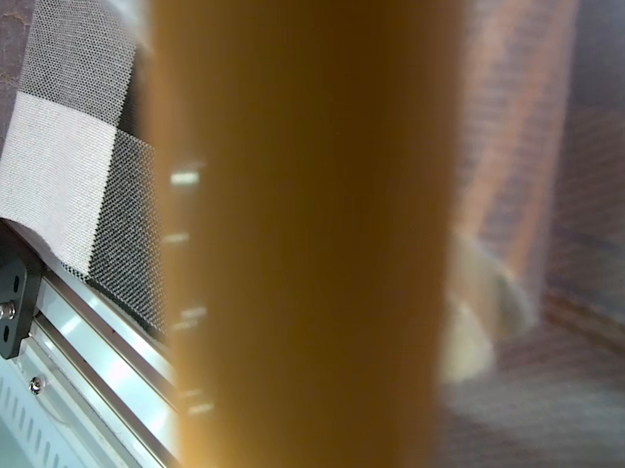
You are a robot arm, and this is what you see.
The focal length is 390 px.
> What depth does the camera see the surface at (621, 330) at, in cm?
10.6 cm
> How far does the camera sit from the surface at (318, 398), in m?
0.098 m
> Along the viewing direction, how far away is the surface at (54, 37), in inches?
8.6 in
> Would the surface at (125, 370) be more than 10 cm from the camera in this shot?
yes
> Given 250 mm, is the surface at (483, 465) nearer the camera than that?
yes
